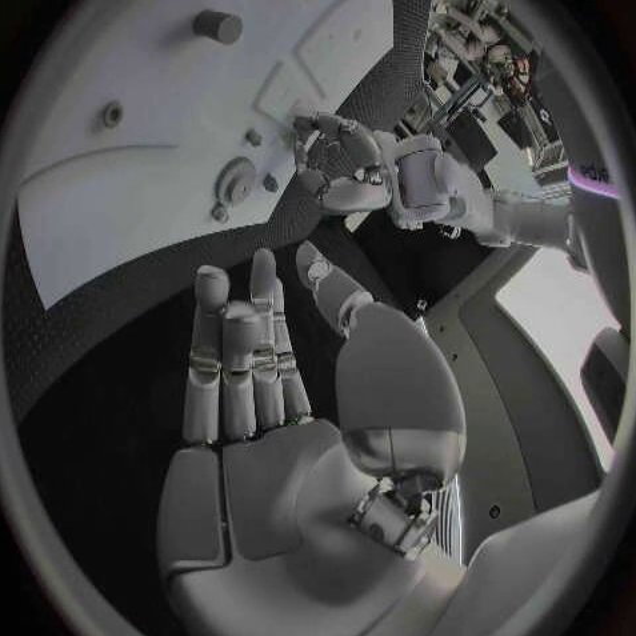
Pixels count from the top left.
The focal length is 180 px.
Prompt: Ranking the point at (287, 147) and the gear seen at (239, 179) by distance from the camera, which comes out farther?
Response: point at (287, 147)

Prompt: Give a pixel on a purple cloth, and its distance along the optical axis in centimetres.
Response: not in view

